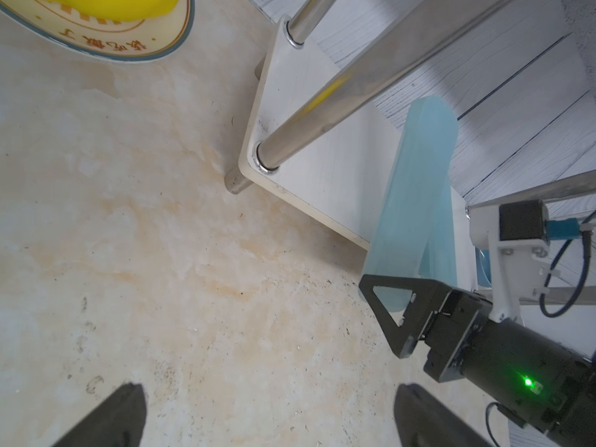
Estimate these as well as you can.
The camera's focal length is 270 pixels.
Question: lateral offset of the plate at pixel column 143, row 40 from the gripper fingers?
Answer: 112 mm left, more or less.

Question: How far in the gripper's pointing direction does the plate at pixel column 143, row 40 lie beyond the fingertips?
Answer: Still 245 mm.

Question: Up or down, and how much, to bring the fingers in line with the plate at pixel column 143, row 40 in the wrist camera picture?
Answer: 128 mm up.

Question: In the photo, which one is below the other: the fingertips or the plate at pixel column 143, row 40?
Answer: The fingertips appear below the plate at pixel column 143, row 40 in the photo.

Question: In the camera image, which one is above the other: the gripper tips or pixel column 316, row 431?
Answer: The gripper tips appear above pixel column 316, row 431 in the camera image.

